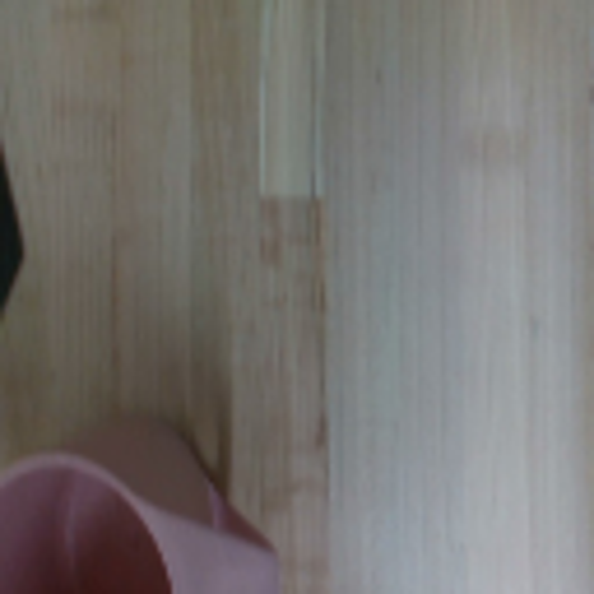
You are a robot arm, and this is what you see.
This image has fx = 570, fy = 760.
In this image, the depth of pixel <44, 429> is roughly 28.7 cm.
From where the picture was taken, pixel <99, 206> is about 28.5 cm away.
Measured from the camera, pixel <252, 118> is 28.3 cm away.
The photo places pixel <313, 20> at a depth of 28.2 cm.
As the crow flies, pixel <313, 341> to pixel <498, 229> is 9.9 cm.
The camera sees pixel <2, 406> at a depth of 28.6 cm.
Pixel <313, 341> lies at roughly 28.4 cm from the camera.
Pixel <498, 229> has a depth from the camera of 28.1 cm.
